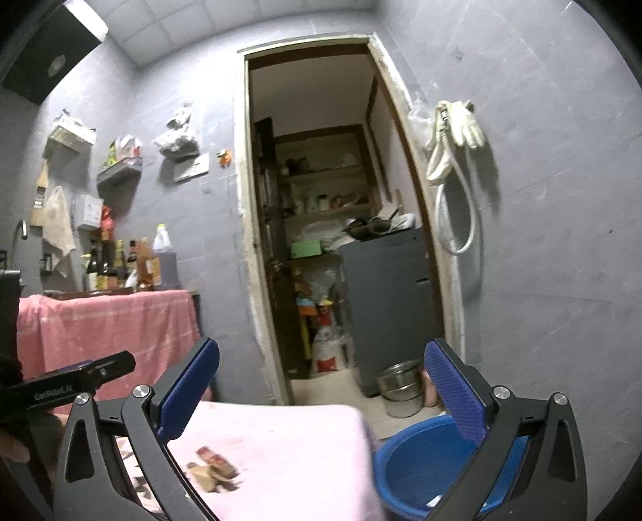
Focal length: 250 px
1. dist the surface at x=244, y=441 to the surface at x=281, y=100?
Approximately 204.6 cm
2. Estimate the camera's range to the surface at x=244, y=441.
Approximately 29.8 cm
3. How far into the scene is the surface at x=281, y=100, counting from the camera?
Approximately 159.6 cm
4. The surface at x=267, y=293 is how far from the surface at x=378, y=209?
Approximately 145.1 cm
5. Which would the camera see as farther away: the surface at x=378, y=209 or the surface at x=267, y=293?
The surface at x=378, y=209
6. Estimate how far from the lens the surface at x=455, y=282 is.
Approximately 80.8 cm
